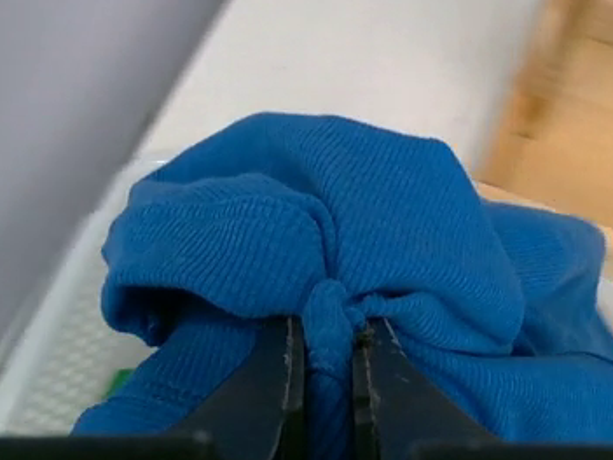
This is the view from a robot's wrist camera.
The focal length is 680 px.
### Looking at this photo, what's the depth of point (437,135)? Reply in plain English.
Somewhere near 58.1 cm.

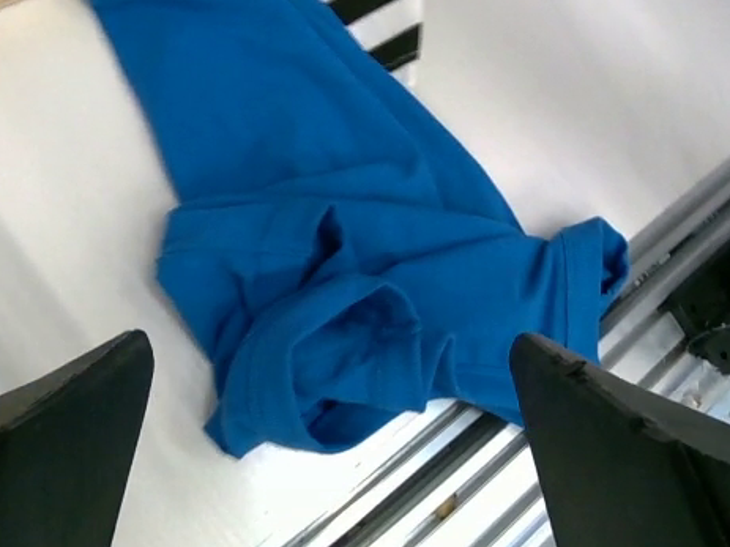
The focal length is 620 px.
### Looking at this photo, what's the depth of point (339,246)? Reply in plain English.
Somewhere near 32.3 cm.

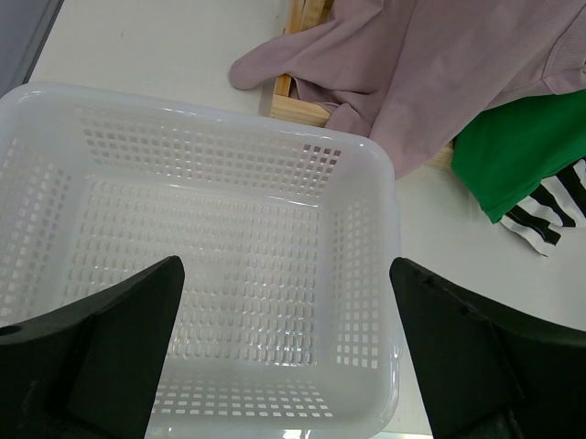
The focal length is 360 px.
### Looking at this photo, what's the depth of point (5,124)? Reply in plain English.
Somewhere near 28.4 cm.

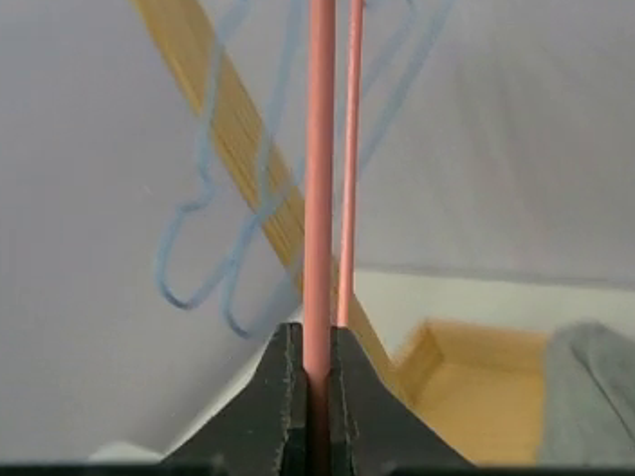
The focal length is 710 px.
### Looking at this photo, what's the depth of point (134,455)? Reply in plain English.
Somewhere near 75.9 cm.

